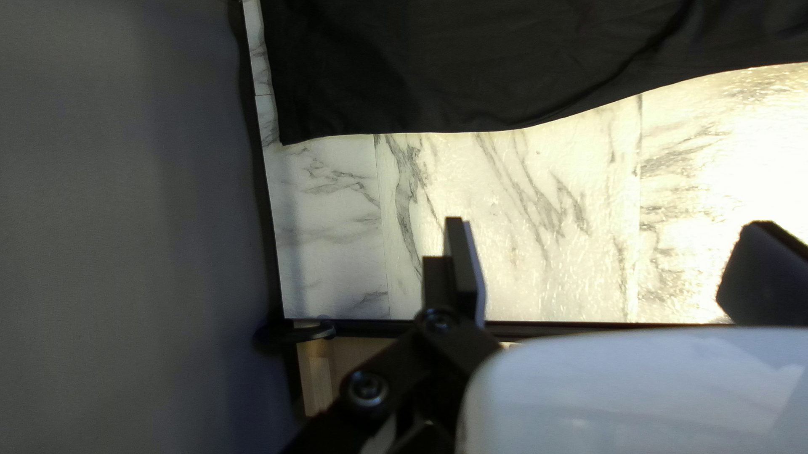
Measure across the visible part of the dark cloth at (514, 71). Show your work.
Real size ≈ 50.7 cm
Endpoints: (272, 71), (721, 71)
Size in the image = 721 − 272 = 449 px
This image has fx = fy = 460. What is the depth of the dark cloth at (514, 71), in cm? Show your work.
Distance from the camera = focal length × real size / size in the image = 460 × 50.7 / 449 = 51.9 cm
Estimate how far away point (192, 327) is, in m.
0.522
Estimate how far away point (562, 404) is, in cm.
6.7
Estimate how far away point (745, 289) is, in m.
0.137
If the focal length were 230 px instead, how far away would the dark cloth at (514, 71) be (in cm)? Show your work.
Distance from the camera = focal length × real size / size in the image = 230 × 50.7 / 449 = 26.0 cm
